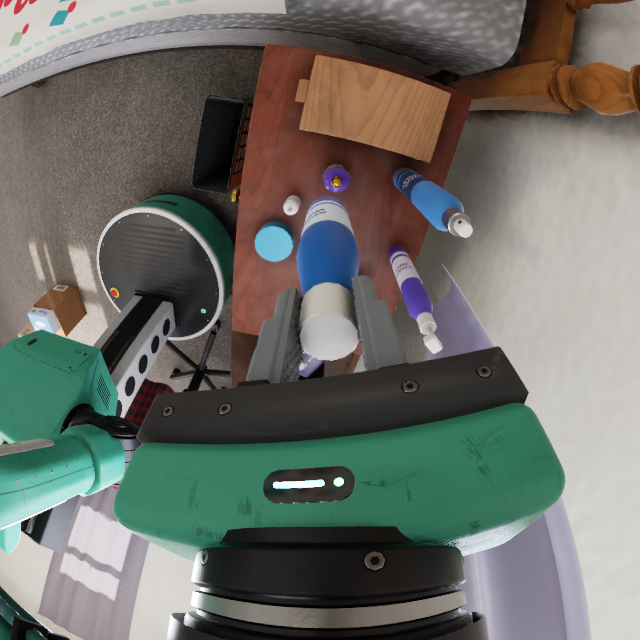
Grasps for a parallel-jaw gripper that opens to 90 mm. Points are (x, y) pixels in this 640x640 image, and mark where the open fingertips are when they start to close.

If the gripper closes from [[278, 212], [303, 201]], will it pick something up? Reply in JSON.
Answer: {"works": true}

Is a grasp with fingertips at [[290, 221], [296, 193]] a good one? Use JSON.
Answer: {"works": true}

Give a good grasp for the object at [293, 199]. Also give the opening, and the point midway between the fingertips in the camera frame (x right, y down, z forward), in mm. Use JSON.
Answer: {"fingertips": [[278, 200], [303, 212]], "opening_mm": 45, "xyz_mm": [-45, -180, 435]}

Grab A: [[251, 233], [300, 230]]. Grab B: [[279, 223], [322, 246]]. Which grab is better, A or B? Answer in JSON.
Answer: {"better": "A", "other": "finger_hits_object"}

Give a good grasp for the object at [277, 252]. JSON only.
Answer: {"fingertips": [[253, 229], [297, 249]]}

